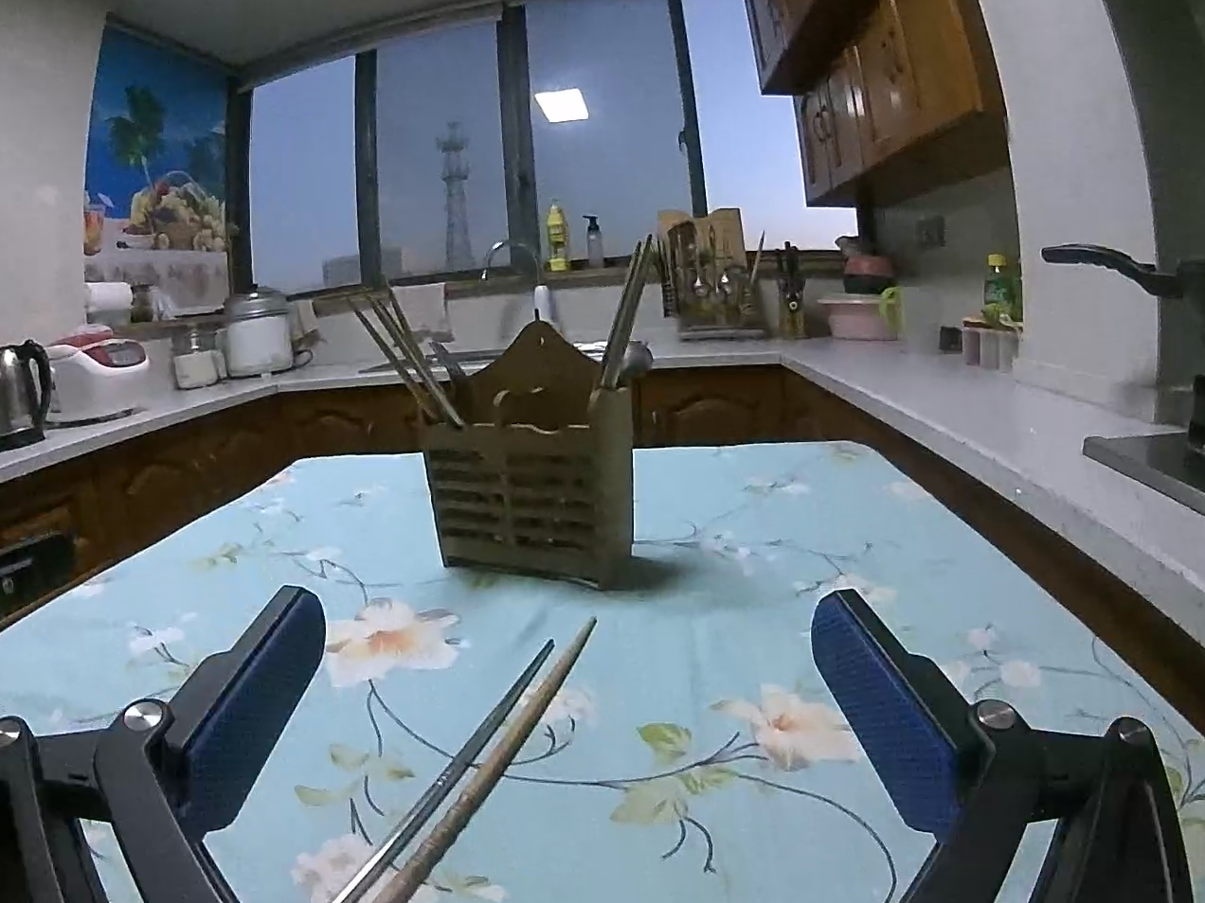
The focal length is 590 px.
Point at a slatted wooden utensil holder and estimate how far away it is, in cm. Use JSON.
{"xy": [530, 487], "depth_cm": 40.9}
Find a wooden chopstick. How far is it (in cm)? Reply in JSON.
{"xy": [398, 893], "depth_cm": 15.6}
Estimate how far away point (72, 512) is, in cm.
85.8
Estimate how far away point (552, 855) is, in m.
0.178
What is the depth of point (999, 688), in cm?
21.6
